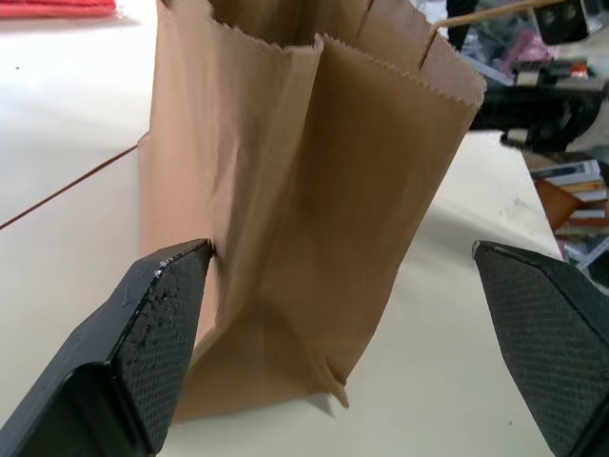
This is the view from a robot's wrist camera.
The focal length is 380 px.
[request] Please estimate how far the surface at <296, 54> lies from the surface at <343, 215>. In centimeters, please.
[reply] 5.6 cm.
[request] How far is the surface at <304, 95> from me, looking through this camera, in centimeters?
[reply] 7.5 cm.
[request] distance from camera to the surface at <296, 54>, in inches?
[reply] 2.6 in.
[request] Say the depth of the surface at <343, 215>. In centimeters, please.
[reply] 11.2 cm.
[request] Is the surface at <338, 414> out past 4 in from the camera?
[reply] Yep.
